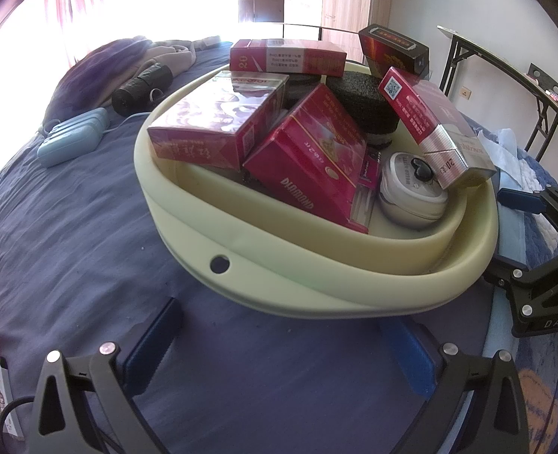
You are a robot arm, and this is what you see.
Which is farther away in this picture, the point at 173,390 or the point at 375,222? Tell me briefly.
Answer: I'd go with the point at 375,222.
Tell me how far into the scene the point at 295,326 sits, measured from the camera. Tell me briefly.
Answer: 4.2in, roughly.
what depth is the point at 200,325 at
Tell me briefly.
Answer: The depth is 4.0in.
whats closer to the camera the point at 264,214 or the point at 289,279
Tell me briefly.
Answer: The point at 289,279 is in front.
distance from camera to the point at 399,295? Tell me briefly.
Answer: 2.5in or so.
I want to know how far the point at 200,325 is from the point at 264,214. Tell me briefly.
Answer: They're about 2.5in apart.
